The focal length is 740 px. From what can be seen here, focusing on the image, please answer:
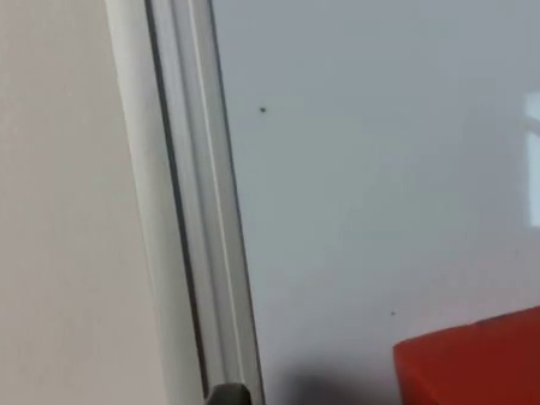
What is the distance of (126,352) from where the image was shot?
0.468 feet

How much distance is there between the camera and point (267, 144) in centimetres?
14.0

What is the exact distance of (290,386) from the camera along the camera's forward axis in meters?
0.143

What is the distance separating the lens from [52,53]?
137 mm

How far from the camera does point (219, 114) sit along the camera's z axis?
0.456ft

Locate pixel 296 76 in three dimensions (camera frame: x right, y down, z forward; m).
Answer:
(0.005, -0.024, 0.140)

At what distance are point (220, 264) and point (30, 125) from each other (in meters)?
0.043

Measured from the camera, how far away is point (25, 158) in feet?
0.452

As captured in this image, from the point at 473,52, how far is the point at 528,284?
0.155 ft

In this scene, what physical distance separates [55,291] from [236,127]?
0.046m

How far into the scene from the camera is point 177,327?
0.464 ft

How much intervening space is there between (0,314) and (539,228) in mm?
106

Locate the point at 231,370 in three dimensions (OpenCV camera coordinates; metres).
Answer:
(-0.008, 0.033, 0.143)

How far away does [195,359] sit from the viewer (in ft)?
0.467

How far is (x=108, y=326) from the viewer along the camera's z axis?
142mm

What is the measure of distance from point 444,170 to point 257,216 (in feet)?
0.125

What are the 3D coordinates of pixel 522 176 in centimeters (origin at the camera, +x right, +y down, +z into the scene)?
(5.0, -0.5, 14.7)

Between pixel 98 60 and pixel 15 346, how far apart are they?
2.19 inches
